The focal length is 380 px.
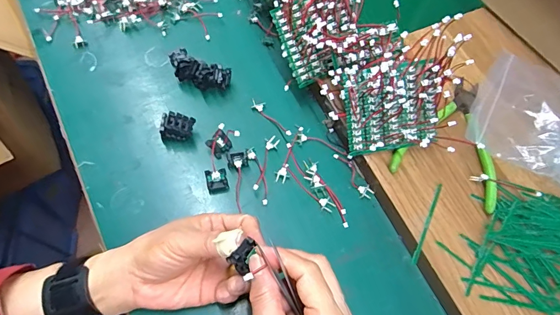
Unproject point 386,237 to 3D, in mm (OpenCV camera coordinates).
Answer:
(105, 79, 375)

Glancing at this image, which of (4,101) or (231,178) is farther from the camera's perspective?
(4,101)

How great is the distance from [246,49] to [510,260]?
1.154 feet

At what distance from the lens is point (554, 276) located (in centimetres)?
34.4

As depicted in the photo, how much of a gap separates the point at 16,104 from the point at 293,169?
1.669 feet

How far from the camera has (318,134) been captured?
1.356 feet

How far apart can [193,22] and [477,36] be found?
345 millimetres

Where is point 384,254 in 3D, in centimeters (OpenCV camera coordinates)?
(10.1, 9.4, 36.7)

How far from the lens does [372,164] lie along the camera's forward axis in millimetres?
379

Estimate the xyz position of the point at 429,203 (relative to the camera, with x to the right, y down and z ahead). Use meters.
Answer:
(0.144, 0.044, 0.367)

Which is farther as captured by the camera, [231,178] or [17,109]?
[17,109]

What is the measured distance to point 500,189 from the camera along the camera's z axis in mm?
375

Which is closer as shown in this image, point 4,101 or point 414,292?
point 414,292

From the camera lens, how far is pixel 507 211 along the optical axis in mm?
363

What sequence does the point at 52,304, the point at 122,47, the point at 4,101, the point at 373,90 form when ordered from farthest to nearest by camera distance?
the point at 4,101 → the point at 122,47 → the point at 373,90 → the point at 52,304

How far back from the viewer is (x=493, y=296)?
1.100ft

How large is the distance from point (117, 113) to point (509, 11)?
47.0 cm

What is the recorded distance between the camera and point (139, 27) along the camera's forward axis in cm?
44.9

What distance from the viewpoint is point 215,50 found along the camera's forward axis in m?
0.448

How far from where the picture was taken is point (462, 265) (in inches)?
13.54

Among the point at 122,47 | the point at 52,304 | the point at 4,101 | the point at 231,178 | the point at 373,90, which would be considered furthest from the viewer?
the point at 4,101

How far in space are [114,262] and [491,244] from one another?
0.333m

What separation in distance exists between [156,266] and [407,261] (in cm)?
23.0
